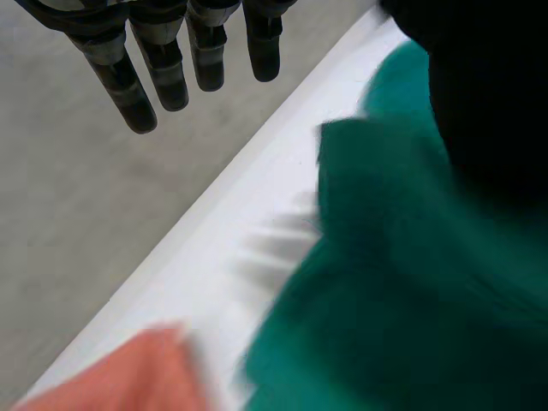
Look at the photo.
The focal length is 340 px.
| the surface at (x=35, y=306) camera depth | 50 cm |
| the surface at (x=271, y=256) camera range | 23 cm |
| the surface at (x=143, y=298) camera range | 39 cm |
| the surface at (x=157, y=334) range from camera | 21 cm |
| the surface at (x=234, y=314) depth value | 21 cm |
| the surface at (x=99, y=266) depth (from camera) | 54 cm |
